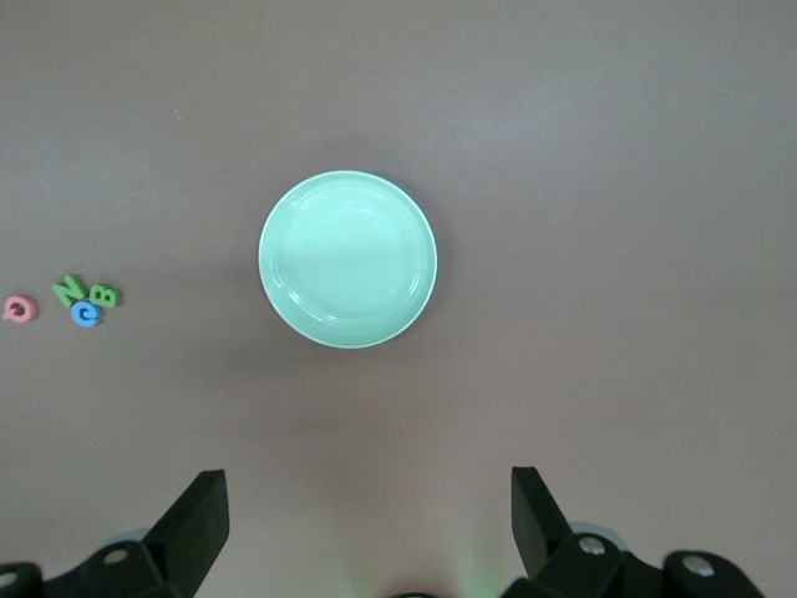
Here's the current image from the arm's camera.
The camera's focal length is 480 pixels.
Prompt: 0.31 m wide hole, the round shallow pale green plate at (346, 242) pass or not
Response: yes

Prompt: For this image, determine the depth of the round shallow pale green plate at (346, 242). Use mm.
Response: around 551 mm

